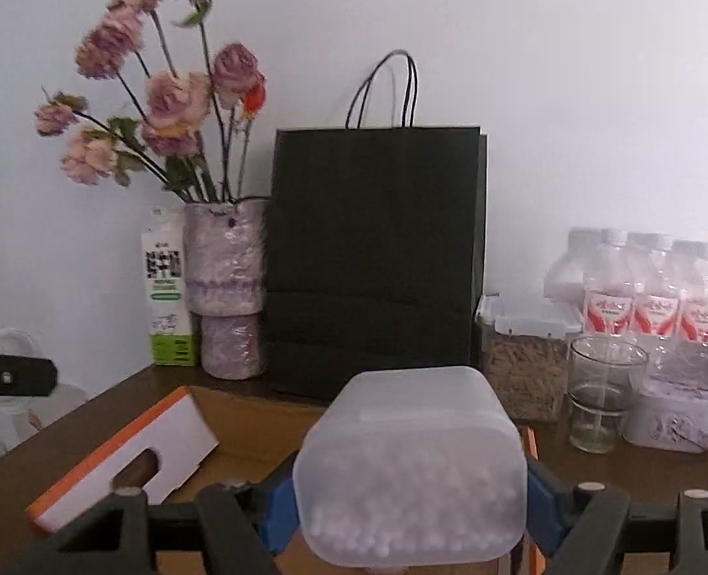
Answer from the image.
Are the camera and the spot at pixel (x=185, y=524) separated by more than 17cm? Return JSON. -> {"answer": false}
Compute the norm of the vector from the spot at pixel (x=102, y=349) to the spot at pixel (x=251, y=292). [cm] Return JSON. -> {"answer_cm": 49.8}
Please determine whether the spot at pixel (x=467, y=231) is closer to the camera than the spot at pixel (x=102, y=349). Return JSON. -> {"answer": true}
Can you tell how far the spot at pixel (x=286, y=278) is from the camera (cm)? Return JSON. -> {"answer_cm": 60.2}
